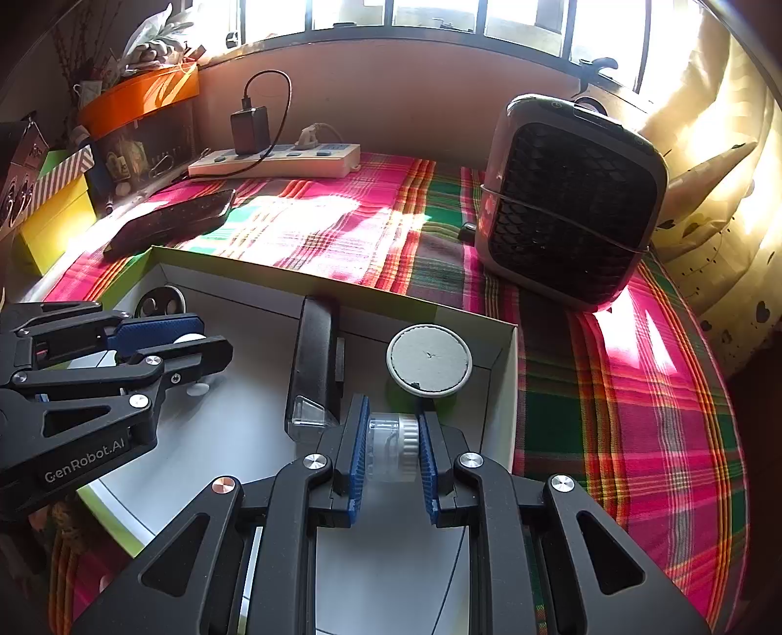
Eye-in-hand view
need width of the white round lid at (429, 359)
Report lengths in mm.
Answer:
34
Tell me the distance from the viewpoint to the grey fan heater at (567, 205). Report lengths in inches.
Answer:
5.5
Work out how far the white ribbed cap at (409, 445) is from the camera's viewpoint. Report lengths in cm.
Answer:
9.9
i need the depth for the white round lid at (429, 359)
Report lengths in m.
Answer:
0.116
